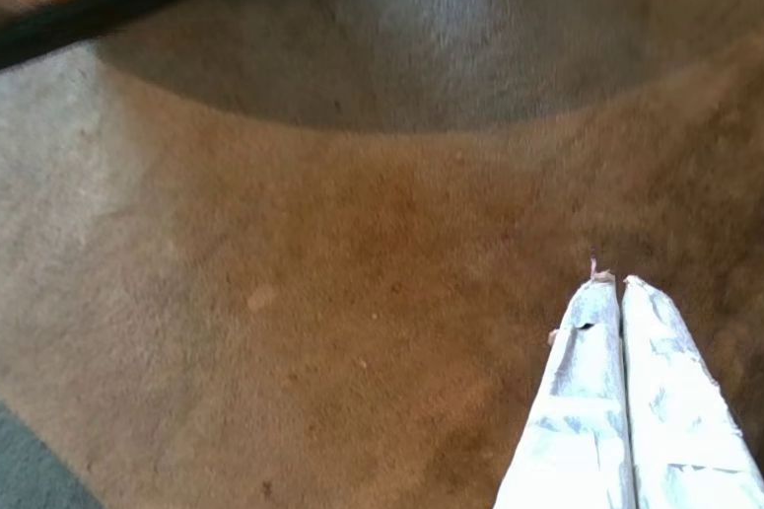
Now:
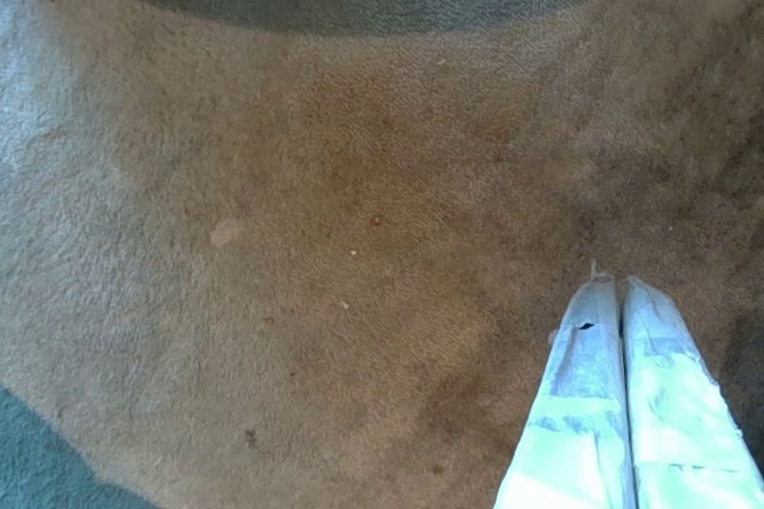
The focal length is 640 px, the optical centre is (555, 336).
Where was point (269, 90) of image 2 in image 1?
[310, 177]
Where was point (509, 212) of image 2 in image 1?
[513, 281]
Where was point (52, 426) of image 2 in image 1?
[80, 478]
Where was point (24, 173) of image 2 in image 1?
[89, 246]
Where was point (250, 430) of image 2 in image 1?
[267, 482]
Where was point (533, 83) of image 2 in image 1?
[536, 173]
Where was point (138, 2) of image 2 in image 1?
[206, 107]
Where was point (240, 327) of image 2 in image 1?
[266, 383]
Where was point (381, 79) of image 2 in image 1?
[406, 169]
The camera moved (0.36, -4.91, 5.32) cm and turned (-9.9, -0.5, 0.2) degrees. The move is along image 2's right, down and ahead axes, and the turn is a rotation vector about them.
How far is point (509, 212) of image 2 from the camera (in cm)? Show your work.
Same point in image 1: (513, 281)
Lens distortion: small
With the camera's turn undone = (513, 281) rotated by (9.9, 0.5, -0.2) degrees = (517, 167)
Shift in y = 167 - 212 = -45 px
Pixels from centre = 167 - 336 = -169 px
Depth = (focal length * move down - pixels from centre * move ahead) / shift = (640 * (-4.91) - (-169) * 5.32) / (-45) = (-3142.4 - (-899.08)) / (-45) = -2243.32 / (-45) = 49.9 cm
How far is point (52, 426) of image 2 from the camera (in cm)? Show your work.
Same point in image 1: (80, 478)
Lens distortion: small
With the camera's turn undone = (80, 478) rotated by (9.9, 0.5, -0.2) degrees = (100, 366)
Shift in y = 366 - 426 = -60 px
Pixels from centre = 366 - 336 = 30 px
Depth = (focal length * move down - pixels from centre * move ahead) / shift = (640 * (-4.91) - 30 * 5.32) / (-60) = (-3142.4 - 159.6) / (-60) = -3302 / (-60) = 55.0 cm
